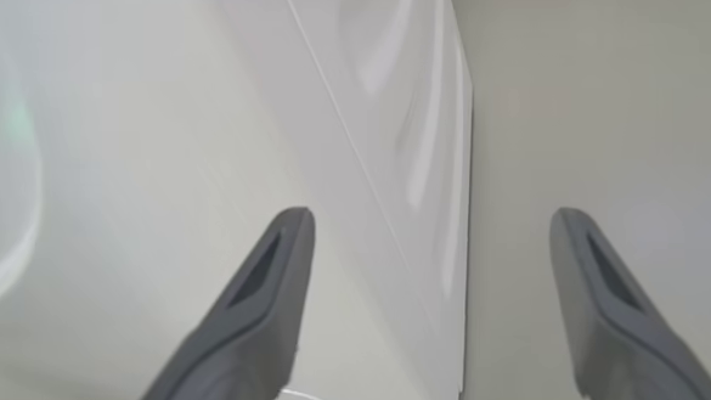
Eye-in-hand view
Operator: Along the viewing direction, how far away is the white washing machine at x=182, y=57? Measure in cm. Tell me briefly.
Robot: Its depth is about 18 centimeters.
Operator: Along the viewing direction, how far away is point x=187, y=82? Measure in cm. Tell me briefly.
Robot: Its depth is about 19 centimeters.
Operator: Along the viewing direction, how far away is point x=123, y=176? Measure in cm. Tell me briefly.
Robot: Its depth is about 23 centimeters.
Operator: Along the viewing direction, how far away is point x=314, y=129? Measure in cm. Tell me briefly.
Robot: Its depth is about 23 centimeters.
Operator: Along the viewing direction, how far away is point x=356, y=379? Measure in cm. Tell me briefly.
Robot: Its depth is about 33 centimeters.
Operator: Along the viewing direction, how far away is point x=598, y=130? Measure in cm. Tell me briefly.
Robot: Its depth is about 57 centimeters.
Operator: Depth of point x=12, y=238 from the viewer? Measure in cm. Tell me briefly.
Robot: The depth is 30 centimeters.
